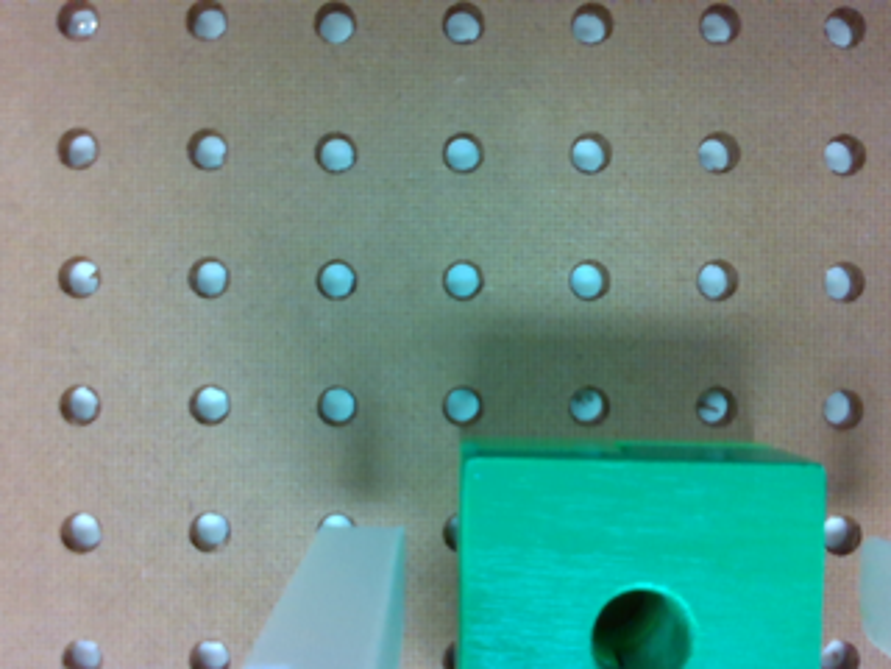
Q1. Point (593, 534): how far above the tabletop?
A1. It's 1.2 inches up.

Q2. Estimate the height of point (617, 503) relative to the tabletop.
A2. It's 1.2 inches up.

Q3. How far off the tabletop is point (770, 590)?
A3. Its height is 1.2 inches.

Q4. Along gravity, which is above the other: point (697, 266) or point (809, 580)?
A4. It's point (809, 580).

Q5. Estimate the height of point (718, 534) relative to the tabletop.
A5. Its height is 1.2 inches.

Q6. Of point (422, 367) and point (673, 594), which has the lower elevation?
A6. It's point (422, 367).

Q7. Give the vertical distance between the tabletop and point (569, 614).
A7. It's 1.2 inches up.

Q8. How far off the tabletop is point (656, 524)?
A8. It's 1.2 inches up.

